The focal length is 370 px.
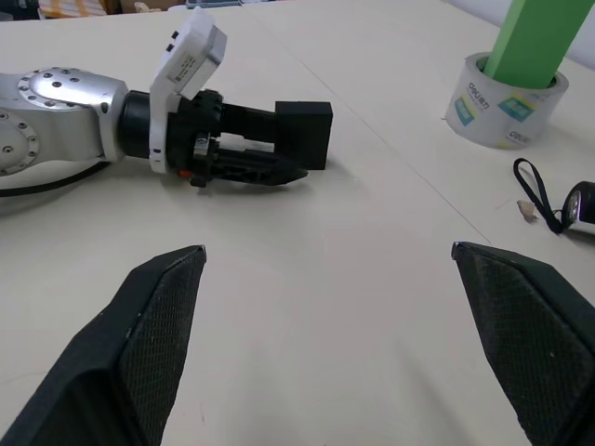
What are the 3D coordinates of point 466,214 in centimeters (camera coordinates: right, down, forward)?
(13.7, -0.7, 28.8)

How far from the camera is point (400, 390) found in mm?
184

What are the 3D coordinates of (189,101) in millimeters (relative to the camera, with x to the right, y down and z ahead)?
(-72, -85, 256)

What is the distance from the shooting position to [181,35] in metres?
0.220

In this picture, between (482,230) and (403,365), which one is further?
(482,230)

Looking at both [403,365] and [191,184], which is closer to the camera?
[403,365]

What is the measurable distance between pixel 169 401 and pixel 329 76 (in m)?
0.423

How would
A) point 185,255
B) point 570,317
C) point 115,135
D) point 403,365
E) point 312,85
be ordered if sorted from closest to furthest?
1. point 570,317
2. point 185,255
3. point 403,365
4. point 115,135
5. point 312,85

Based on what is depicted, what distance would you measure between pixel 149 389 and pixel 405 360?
0.529ft

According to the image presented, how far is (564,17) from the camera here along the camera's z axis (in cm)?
30.2

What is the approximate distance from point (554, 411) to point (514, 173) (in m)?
0.317

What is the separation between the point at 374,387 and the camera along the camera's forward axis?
0.607 feet

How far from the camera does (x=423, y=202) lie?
29.4cm

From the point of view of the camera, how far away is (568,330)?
2.41 inches

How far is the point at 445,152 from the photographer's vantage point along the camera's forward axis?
13.61 inches

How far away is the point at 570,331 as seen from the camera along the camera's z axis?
0.061 metres

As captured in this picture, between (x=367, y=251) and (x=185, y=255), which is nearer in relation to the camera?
(x=185, y=255)

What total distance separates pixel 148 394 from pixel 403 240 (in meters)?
0.224

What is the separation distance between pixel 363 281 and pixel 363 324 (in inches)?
1.26

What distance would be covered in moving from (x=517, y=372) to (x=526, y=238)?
0.240 metres

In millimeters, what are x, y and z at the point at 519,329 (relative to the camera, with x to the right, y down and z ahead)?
(46, 22, 74)

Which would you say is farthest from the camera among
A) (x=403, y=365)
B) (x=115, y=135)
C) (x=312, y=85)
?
(x=312, y=85)

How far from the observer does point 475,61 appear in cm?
35.5
